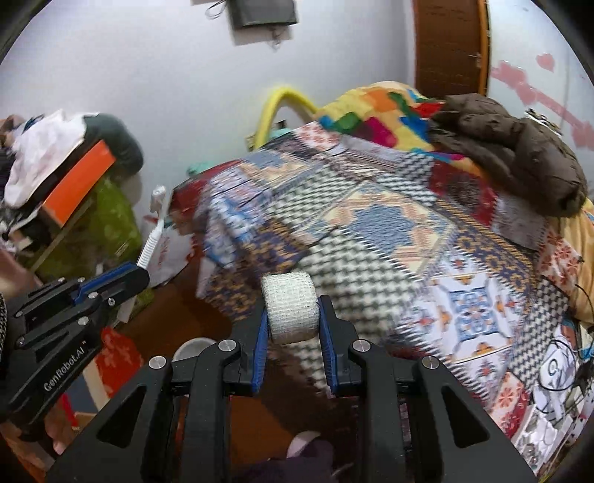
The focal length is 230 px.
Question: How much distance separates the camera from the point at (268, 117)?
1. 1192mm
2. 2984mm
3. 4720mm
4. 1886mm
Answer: 1

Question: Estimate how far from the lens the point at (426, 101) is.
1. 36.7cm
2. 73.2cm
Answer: 2

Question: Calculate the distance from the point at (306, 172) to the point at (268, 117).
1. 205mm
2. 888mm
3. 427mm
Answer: 2

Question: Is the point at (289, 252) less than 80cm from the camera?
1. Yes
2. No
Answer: 1

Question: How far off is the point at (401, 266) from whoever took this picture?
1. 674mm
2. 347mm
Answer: 2

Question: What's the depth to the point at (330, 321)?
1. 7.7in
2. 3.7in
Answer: 2

